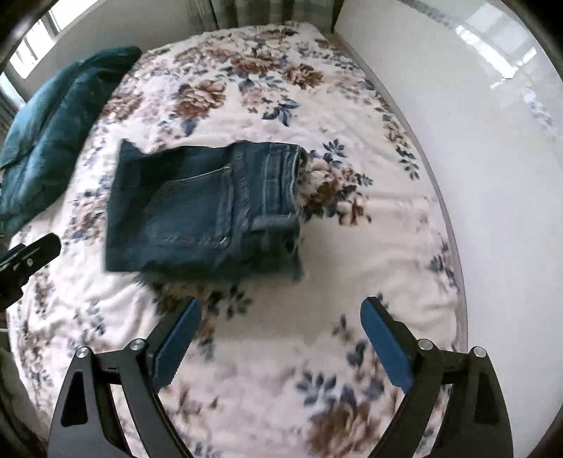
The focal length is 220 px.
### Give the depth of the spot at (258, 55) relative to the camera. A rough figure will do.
It's roughly 0.50 meters from the lens.

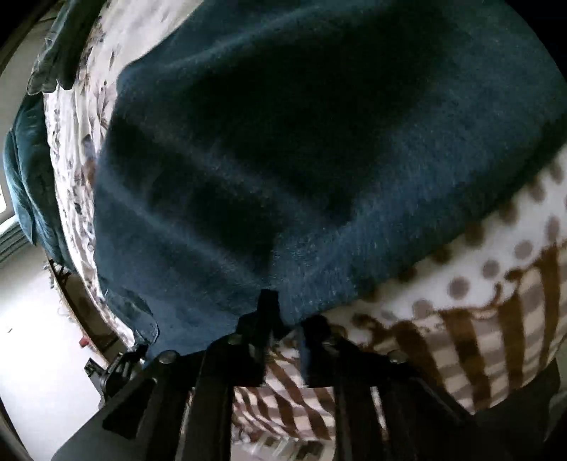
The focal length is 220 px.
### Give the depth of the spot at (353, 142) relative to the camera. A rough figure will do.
It's roughly 0.07 meters from the lens.

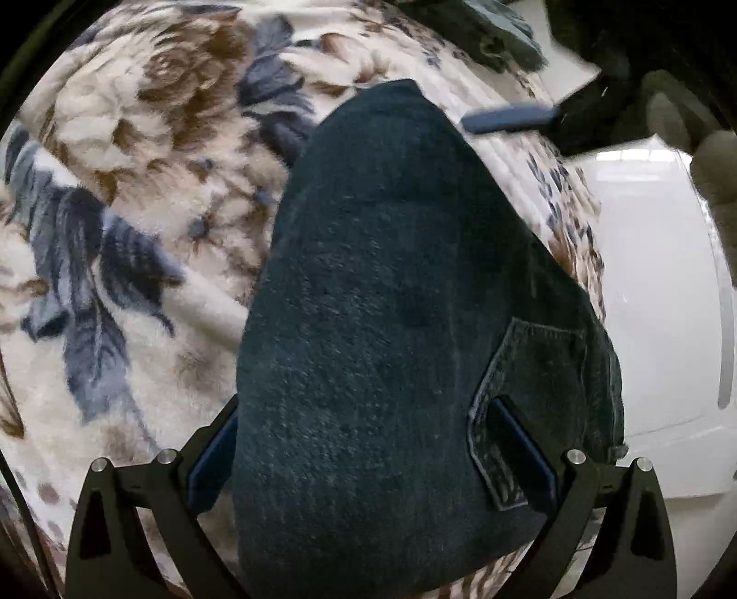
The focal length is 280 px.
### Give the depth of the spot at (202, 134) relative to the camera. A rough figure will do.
It's roughly 0.10 meters from the lens.

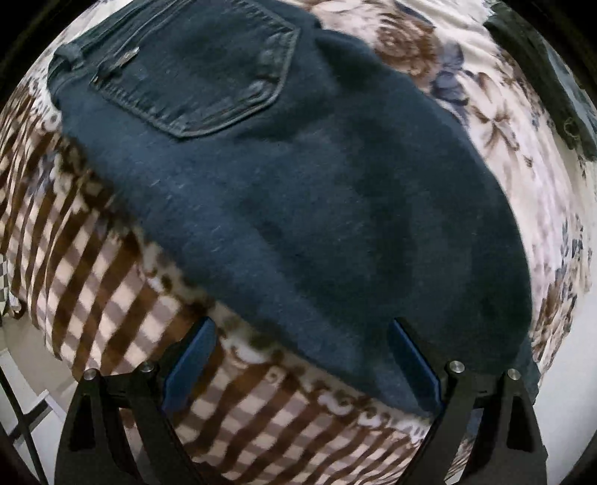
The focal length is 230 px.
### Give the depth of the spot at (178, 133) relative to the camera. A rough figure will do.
It's roughly 0.10 meters from the lens.

